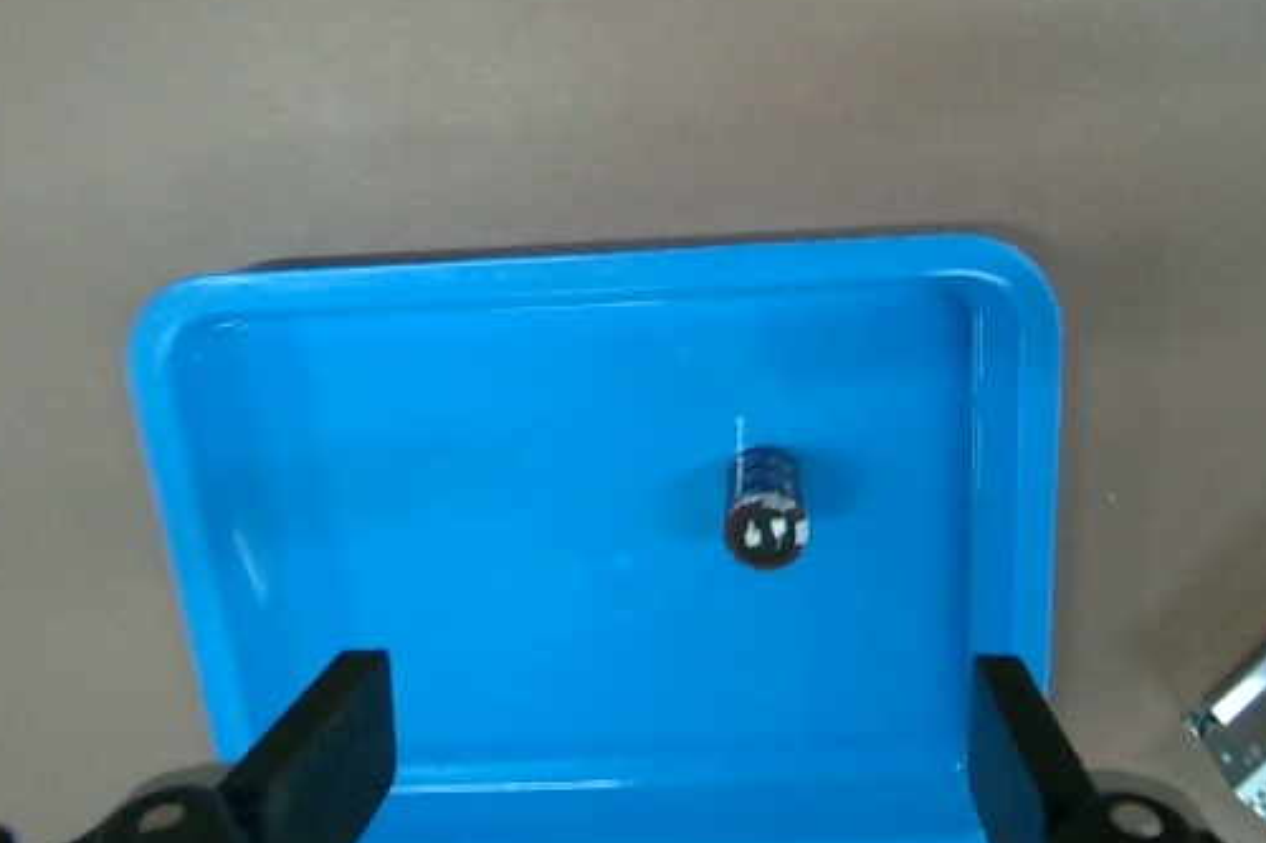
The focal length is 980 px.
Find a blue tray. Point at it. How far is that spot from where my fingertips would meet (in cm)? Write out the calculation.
Where the fingertips would meet: at (680, 708), depth ≈ 16.4 cm
Blue tray: at (449, 464), depth ≈ 38.5 cm
Ahead = object depth - fingertip depth = 38.5 - 16.4 = 22.1 cm
Right of the fingertips ≈ -10.4 cm
Down from the fingertips ≈ -1.2 cm
Distance = √(ahead² + right² + down²) = √(22.1² + (-10.4)² + (-1.2)²) = 24.5 cm
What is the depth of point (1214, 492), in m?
0.389
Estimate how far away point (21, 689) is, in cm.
41.3
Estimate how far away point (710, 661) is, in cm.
40.7
